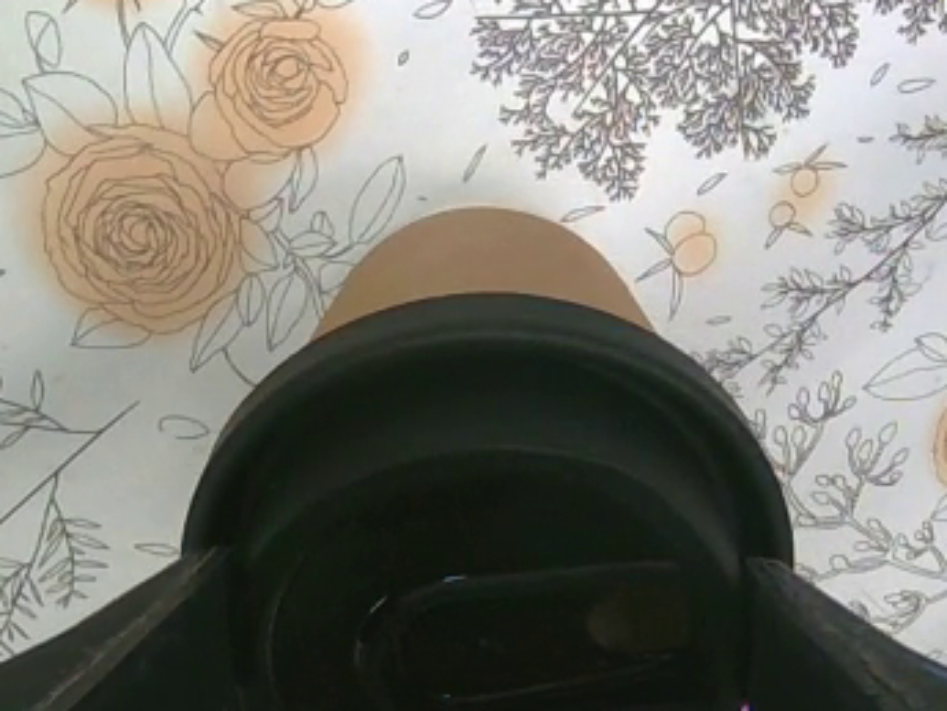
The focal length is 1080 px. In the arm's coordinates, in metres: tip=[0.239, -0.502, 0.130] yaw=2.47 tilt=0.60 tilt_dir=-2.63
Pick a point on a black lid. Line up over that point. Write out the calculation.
Black lid: at (492, 509)
Where the gripper would land: (487, 582)
Error right in the picture ~ -0.002 m
Error up in the picture ~ 0.015 m
Picture right, in the arm's axes = (cos(yaw), sin(yaw)) = (cos(2.47), sin(2.47)) = (-0.783, 0.622)
Picture up, in the arm's axes = (-sin(yaw), cos(yaw)) = (-0.622, -0.783)
Move = error right * picture right + error up * picture up = -0.002 * (-0.783, 0.622) + 0.015 * (-0.622, -0.783) = (-0.008, -0.013) m
New position = tip + move = (0.239, -0.502) + (-0.008, -0.013) = (0.231, -0.515) m
Length of the move = sqrt((-0.008)**2 + (-0.013)**2) = 0.015 m
Lined up to begin with (within 0.02 m)? 0.015 < 0.02, so yes
